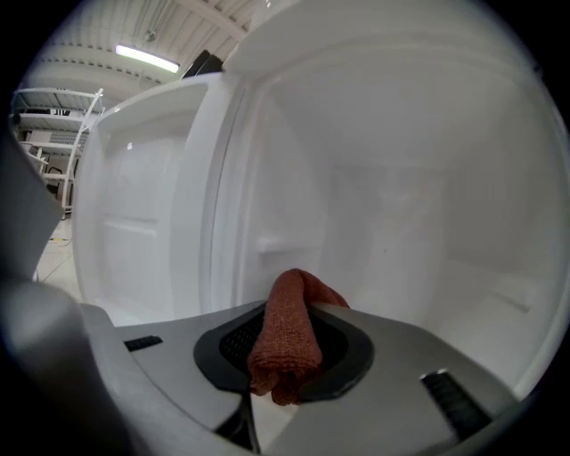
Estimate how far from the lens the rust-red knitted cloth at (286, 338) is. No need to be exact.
5 centimetres
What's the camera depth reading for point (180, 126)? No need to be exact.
11 centimetres
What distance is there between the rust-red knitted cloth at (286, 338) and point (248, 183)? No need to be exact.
11 centimetres
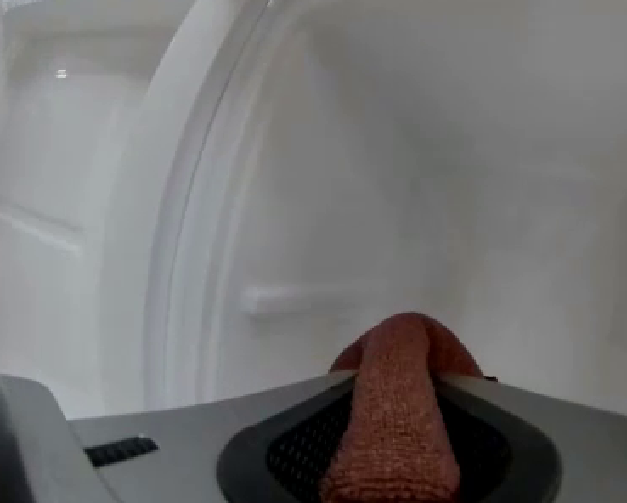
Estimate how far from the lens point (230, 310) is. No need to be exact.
15 centimetres
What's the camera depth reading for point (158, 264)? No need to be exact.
12 centimetres
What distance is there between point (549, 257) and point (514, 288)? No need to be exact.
4 centimetres
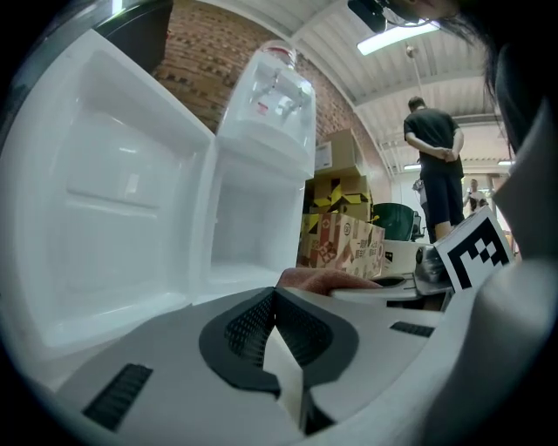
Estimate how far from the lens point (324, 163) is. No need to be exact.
61 centimetres
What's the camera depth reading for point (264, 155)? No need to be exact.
30 centimetres
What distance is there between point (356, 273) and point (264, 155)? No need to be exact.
60 centimetres
